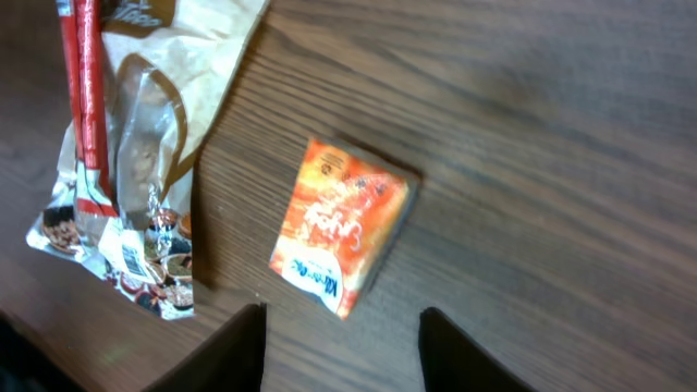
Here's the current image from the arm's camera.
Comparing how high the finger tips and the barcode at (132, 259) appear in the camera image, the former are lower.
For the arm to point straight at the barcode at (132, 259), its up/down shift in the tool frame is 0.050 metres down.
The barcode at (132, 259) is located 0.168 metres from the end effector's fingertips.
